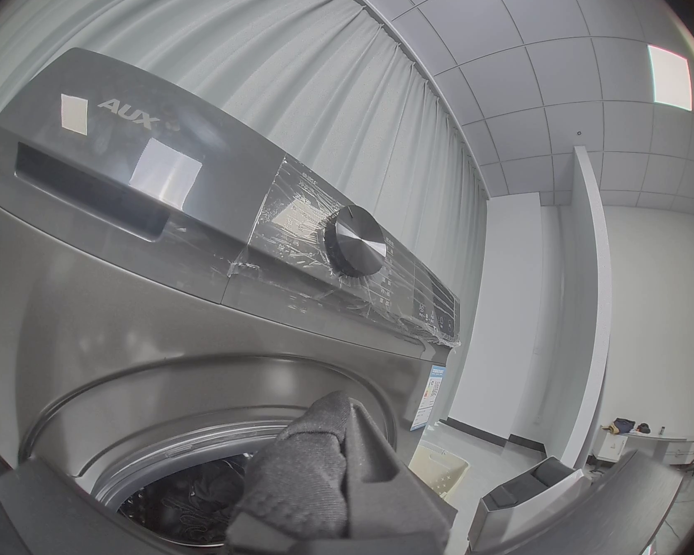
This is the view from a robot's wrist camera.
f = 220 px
1. What's the additional depth of the surface at <494, 254> compared with the surface at <342, 379>? Reply in plain English.
From the viewpoint, the surface at <494, 254> is farther than the surface at <342, 379> by approximately 2.16 m.
2. What's the additional depth of the surface at <435, 243> compared with the surface at <231, 186>? Reply in plain English.
From the viewpoint, the surface at <435, 243> is farther than the surface at <231, 186> by approximately 1.33 m.
3. What's the additional depth of the surface at <466, 432> compared with the surface at <356, 319>? Reply in plain English.
From the viewpoint, the surface at <466, 432> is farther than the surface at <356, 319> by approximately 1.58 m.
4. Please compute the straight-line distance between the surface at <342, 379> and the surface at <502, 420>. Reply in plain English.
The straight-line distance between the surface at <342, 379> and the surface at <502, 420> is 2.51 m.
5. If you measured straight from the surface at <466, 432> to the surface at <494, 254> with a ruler, what would you get? Reply in plain English.
Measured in 3D, the distance from the surface at <466, 432> to the surface at <494, 254> is 2.05 m.
6. For this image, determine the depth of the surface at <502, 420>. Reply in plain English.
The surface at <502, 420> appears at a camera distance of 1.62 m.
